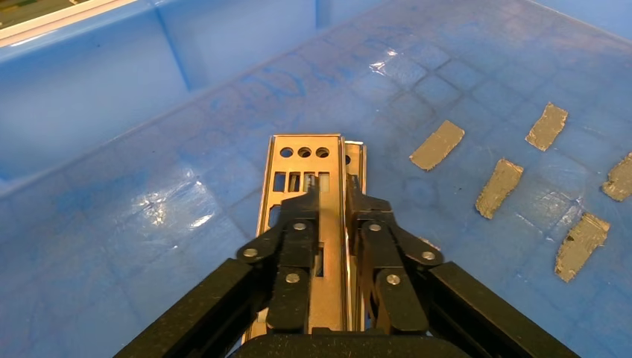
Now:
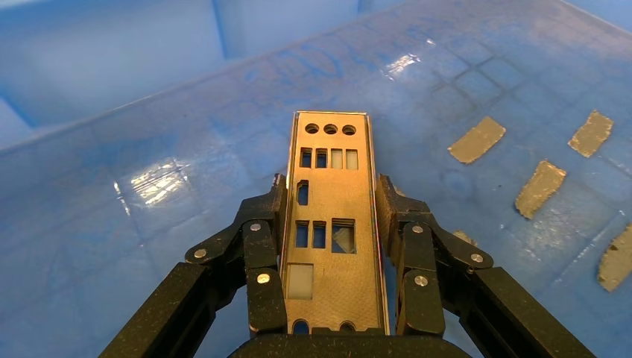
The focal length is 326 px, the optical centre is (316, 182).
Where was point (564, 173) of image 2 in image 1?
[522, 169]
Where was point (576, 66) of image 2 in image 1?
[531, 59]
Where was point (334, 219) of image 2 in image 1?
hidden
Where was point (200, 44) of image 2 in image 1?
[162, 80]
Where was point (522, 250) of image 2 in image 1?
[484, 250]
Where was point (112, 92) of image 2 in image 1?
[81, 137]
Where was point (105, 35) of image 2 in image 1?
[66, 85]
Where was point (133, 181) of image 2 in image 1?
[107, 222]
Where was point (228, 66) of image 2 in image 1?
[193, 96]
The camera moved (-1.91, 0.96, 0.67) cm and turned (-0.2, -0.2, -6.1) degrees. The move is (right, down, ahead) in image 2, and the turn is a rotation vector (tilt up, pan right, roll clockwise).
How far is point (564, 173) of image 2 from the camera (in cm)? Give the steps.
Match in image 1: (522, 169)
Lens distortion: small
With the camera's turn undone = (522, 169) rotated by (0.2, 0.2, 6.1) degrees = (524, 190)
Shift in x = 524 − 564 = -40 px
Pixels from centre = 524 − 316 = 208 px
Depth = (focal length × move right − pixels from centre × move ahead) / shift = (326 × (-1.91) − 208 × 0.67) / (-40) = (-622.66 − 139.36) / (-40) = -762.02 / (-40) = 19.1 cm
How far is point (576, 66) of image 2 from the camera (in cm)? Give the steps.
Match in image 1: (531, 59)
Lens distortion: small
With the camera's turn undone = (531, 59) rotated by (0.2, 0.2, 6.1) degrees = (545, 81)
Shift in x = 545 − 576 = -31 px
Pixels from centre = 545 − 316 = 229 px
Depth = (focal length × move right − pixels from centre × move ahead) / shift = (326 × (-1.91) − 229 × 0.67) / (-31) = (-622.66 − 153.43) / (-31) = -776.09 / (-31) = 25.0 cm
